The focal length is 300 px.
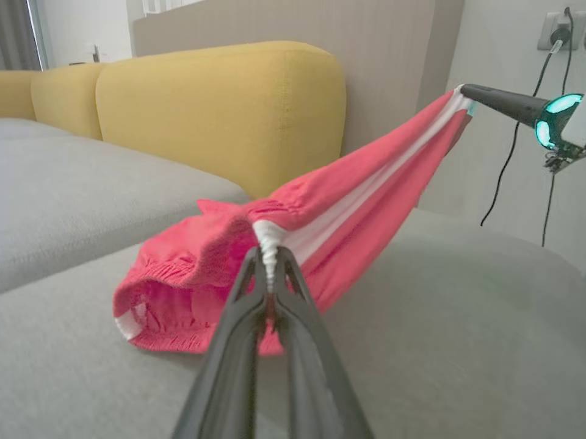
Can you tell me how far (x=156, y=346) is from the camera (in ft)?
0.649

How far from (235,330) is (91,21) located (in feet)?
8.051

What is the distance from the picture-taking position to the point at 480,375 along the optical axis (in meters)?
0.222

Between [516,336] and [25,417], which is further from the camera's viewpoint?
[516,336]

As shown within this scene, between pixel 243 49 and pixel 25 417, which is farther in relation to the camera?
pixel 243 49

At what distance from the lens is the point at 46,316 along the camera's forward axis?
226 mm

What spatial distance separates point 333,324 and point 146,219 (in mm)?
432

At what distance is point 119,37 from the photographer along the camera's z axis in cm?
162.0

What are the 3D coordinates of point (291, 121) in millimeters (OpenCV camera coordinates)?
(-5, -235, 729)

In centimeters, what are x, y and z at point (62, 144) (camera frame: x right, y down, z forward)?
(-81.0, -26.6, 98.3)

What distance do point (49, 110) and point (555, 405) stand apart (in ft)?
7.991

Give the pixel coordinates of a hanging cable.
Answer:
[502, 172]

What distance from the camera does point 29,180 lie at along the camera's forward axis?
602 millimetres

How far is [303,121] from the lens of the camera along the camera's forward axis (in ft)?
2.455

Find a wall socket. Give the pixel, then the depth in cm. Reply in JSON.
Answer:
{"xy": [557, 30], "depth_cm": 76.2}

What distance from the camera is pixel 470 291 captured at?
0.323 m

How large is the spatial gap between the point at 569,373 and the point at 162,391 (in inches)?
12.15

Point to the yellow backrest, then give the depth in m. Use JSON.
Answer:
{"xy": [220, 109], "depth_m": 0.811}

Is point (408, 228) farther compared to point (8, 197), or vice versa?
point (8, 197)

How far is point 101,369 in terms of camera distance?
0.181 meters
